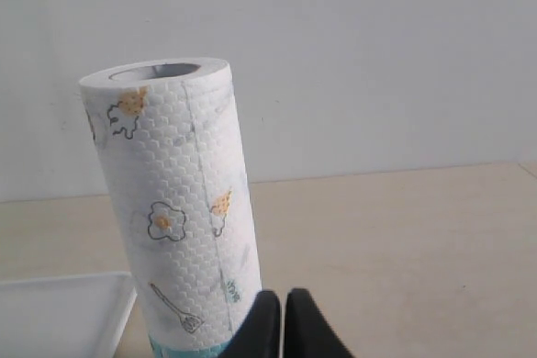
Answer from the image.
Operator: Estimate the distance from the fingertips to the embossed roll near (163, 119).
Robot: Approximately 13.8 centimetres.
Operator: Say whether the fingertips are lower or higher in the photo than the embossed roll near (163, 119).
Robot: Lower.
